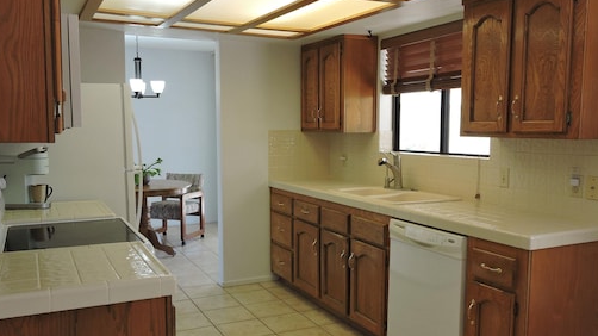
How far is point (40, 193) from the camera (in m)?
3.254
